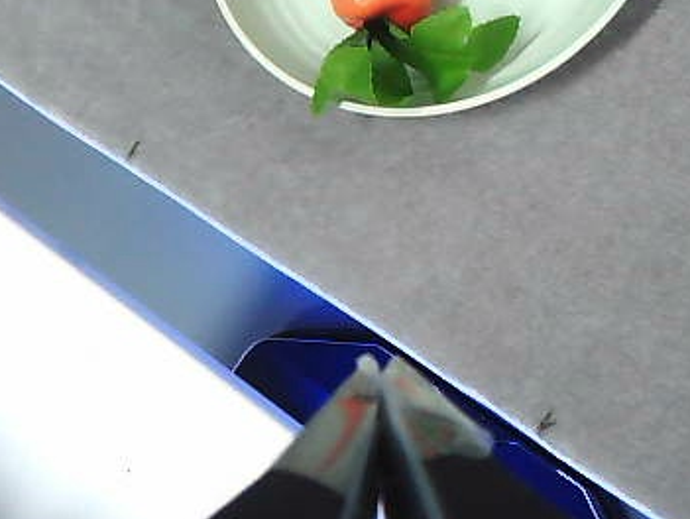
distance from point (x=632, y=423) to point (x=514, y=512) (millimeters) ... 255
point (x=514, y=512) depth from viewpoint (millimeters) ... 89
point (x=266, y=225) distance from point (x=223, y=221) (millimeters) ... 21
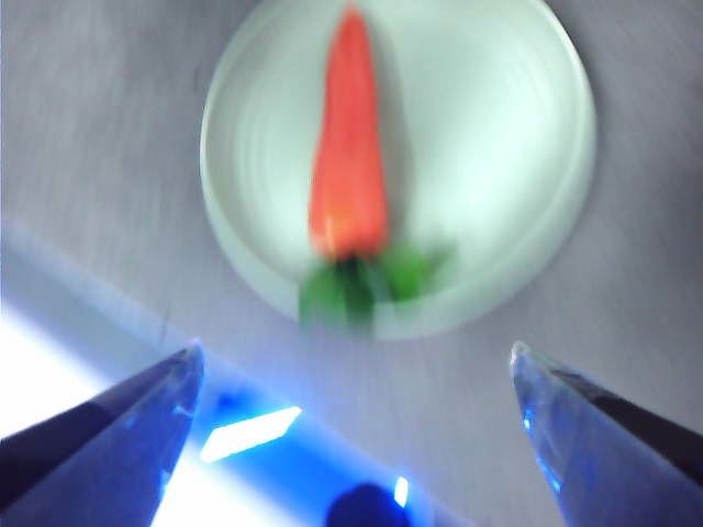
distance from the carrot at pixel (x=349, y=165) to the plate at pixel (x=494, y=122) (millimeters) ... 81
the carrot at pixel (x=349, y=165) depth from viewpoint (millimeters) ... 244
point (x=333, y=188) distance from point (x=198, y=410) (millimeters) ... 160
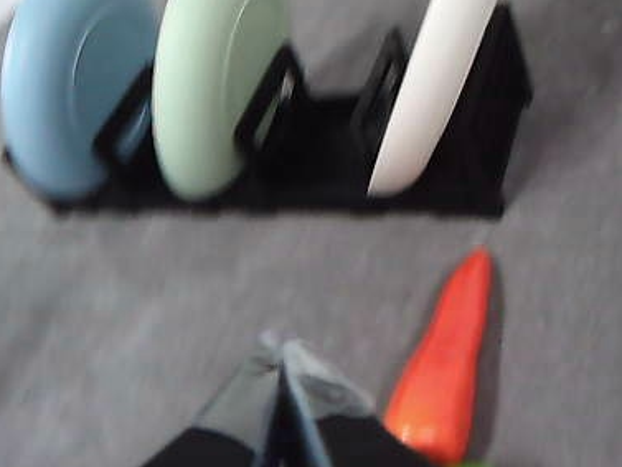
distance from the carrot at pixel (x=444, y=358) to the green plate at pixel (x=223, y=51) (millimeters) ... 227
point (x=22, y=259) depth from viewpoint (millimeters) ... 644
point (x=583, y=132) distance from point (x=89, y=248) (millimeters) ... 390
